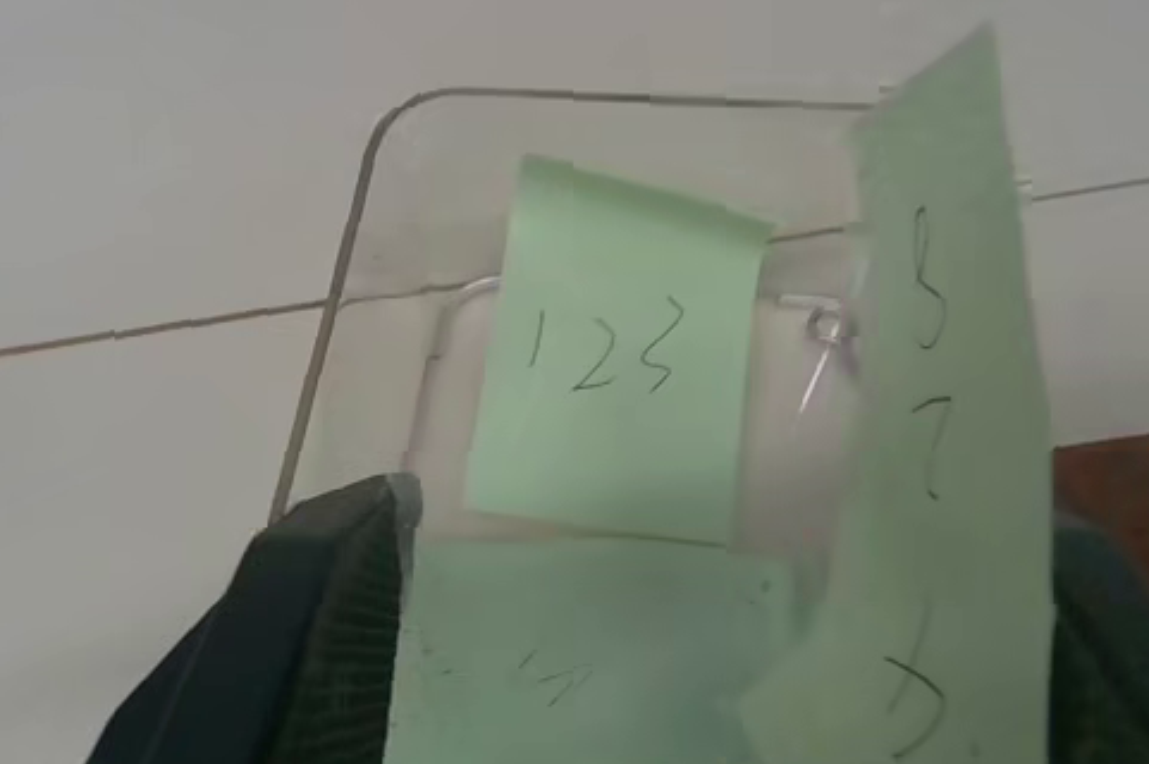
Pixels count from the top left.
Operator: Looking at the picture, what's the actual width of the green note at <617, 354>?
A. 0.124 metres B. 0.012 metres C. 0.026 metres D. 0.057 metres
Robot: D
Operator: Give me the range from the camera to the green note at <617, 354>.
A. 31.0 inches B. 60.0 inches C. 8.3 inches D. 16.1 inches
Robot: C
